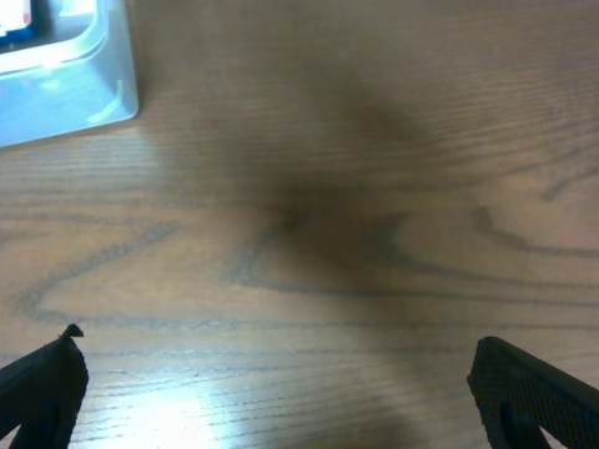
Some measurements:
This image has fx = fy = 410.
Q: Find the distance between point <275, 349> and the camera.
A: The camera is 0.258 m from point <275, 349>.
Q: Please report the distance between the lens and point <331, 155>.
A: Depth: 0.289 m.
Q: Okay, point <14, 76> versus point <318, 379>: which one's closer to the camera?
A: Point <14, 76> is nearer the lens.
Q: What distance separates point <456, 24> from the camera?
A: It's 0.322 m away.
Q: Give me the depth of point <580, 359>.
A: Roughly 0.272 m.
